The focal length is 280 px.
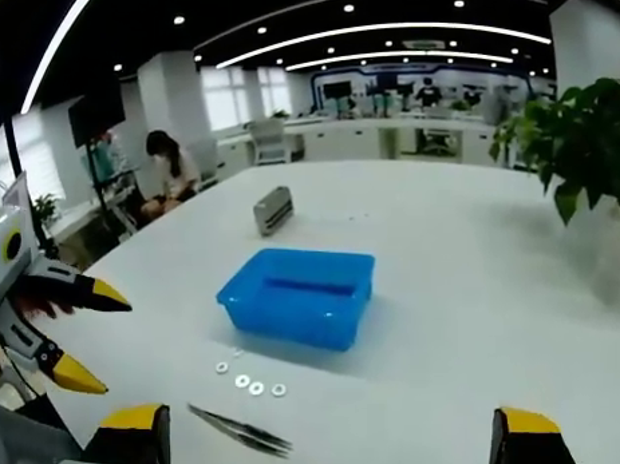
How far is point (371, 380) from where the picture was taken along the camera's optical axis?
23.9cm

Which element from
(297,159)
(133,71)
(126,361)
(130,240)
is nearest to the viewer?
(126,361)

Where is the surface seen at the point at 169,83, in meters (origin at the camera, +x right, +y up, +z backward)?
(-1.997, 2.187, -3.295)

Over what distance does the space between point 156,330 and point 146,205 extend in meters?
2.090

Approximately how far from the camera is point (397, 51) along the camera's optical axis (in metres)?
4.708

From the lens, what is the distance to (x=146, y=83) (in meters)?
3.211

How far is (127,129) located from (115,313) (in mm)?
4560

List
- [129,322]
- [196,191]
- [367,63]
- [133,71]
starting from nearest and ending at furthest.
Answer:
[129,322], [196,191], [133,71], [367,63]

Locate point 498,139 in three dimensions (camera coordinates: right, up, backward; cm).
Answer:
(37.8, 20.7, -46.9)

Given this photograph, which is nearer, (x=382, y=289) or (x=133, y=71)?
(x=382, y=289)

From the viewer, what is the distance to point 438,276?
36.8 centimetres

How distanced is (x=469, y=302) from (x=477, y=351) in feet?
0.261

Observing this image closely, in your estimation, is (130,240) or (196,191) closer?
(130,240)

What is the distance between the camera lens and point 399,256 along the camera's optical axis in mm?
430

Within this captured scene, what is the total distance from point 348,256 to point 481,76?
592.6cm

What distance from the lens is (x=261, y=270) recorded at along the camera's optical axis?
1.305 feet

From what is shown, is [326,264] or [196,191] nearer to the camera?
[326,264]

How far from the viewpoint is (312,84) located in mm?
5780

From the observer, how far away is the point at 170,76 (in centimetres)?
327.5

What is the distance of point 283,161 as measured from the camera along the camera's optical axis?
118.46 inches

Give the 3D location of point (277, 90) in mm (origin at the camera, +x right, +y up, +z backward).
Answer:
(-758, 3252, -5868)

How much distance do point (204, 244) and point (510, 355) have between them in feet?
1.928

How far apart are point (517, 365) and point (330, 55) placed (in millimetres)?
6502
